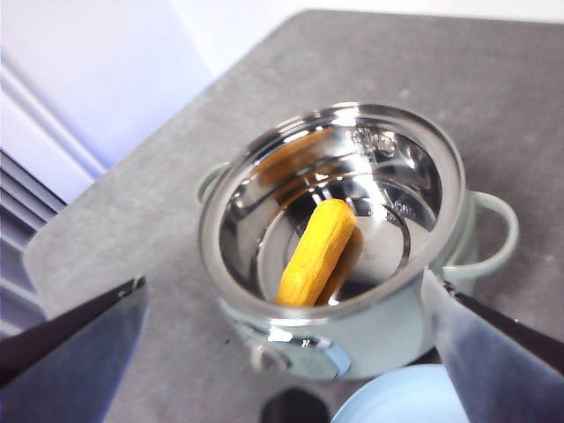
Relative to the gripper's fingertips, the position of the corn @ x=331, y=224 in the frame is higher.
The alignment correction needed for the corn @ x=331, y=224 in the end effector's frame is 4.2 centimetres right and 7.7 centimetres down.
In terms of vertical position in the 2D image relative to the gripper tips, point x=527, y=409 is further down.
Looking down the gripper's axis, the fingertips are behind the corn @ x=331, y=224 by 23.3 centimetres.
